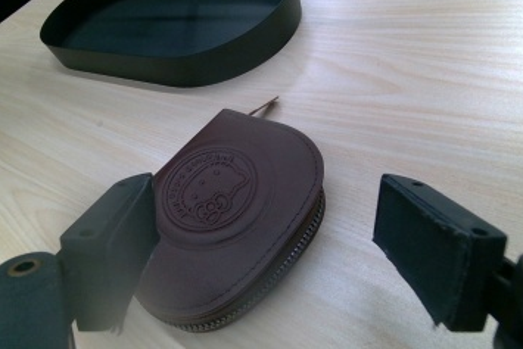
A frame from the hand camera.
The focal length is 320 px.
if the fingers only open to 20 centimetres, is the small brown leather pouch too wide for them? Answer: no
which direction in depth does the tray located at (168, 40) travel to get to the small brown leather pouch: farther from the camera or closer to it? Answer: closer
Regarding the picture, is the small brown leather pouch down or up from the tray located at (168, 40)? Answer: down
